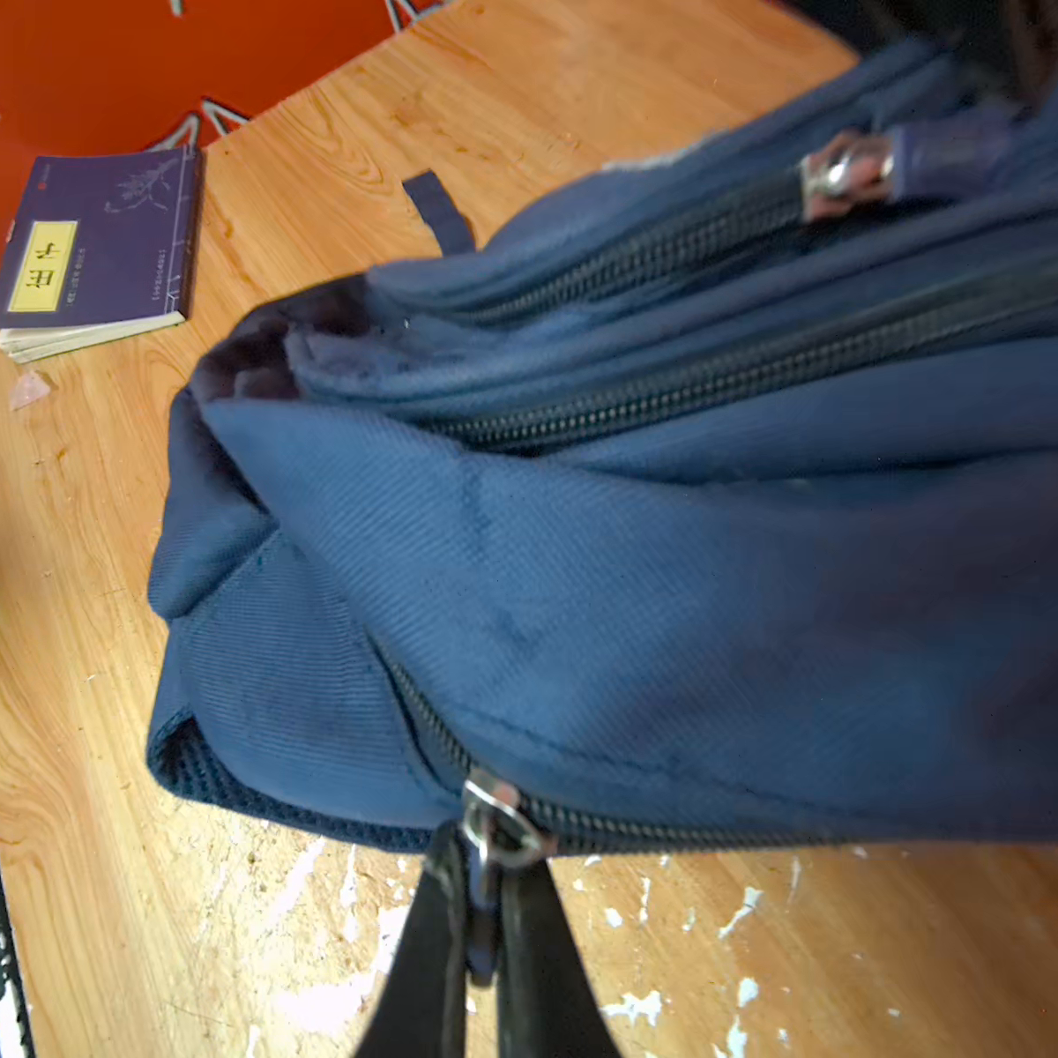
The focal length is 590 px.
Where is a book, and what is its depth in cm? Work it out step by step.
Pixel: (94, 273)
Edges: (2, 261), (193, 248)
Apparent span = √((193 - 2)² + (261 - 248)²) = 191 px
True span ≈ 13.7 cm
Depth = focal length × true span / apparent span = 590 × 13.7 / 191 = 42.3 cm
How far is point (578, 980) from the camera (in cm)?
6.3
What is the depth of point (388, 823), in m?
0.110
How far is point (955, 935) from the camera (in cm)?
21.9
